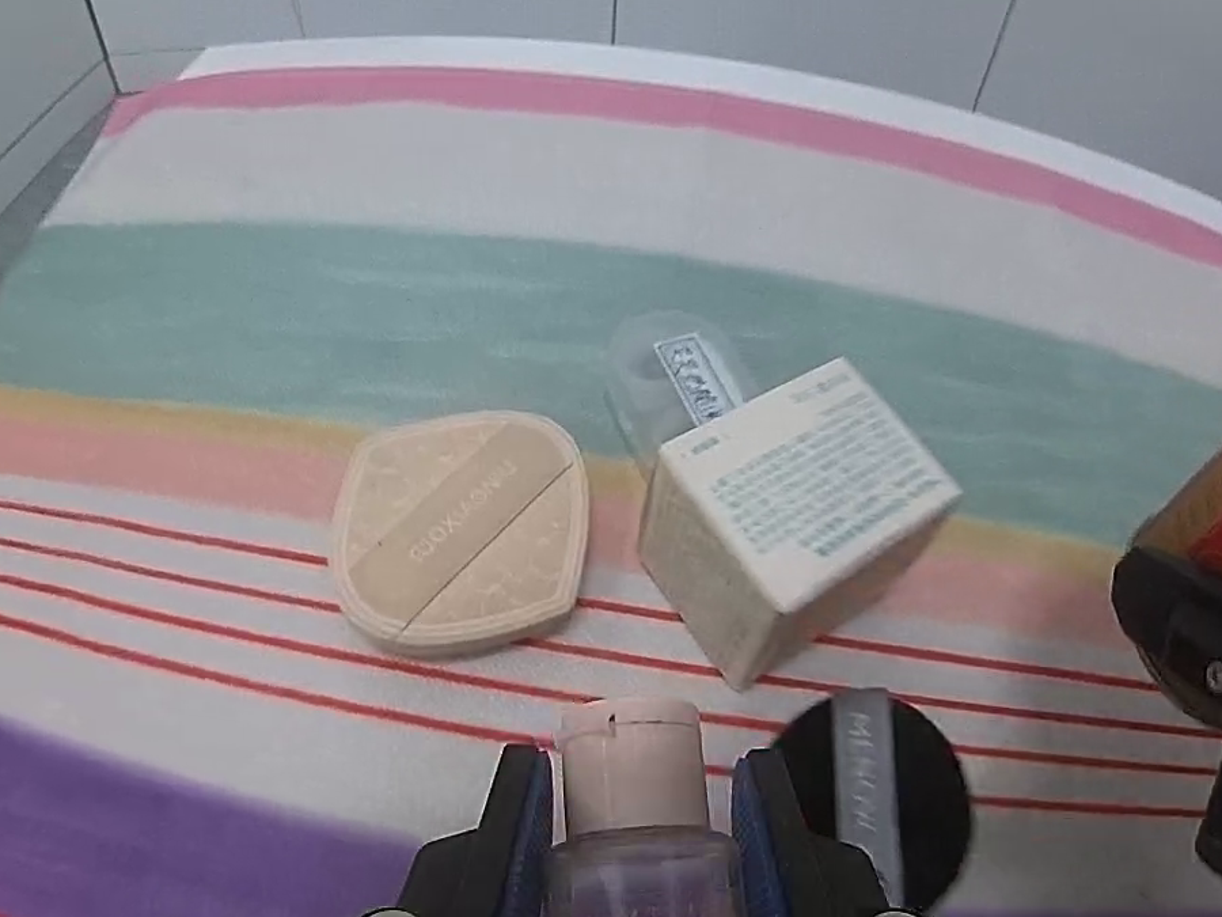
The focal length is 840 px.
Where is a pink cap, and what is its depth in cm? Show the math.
Position in the image: (636, 770)
Endpoints: (562, 770), (703, 759)
Size in the image = sqrt((703 - 562)^2 + (770 - 759)^2) = 141 px
True size ≈ 2.0 cm
Distance = focal length * true size / size in the image = 840 * 2.0 / 141 = 11.9 cm
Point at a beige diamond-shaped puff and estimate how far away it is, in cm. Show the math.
Position in the image: (462, 519)
Endpoints: (331, 548), (588, 520)
Size in the image = sqrt((588 - 331)^2 + (548 - 520)^2) = 259 px
True size ≈ 6.3 cm
Distance = focal length * true size / size in the image = 840 * 6.3 / 259 = 20.4 cm
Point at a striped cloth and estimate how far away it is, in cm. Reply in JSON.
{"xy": [93, 727], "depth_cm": 18.1}
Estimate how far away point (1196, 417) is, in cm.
25.6
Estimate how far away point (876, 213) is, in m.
0.288
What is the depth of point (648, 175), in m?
0.288
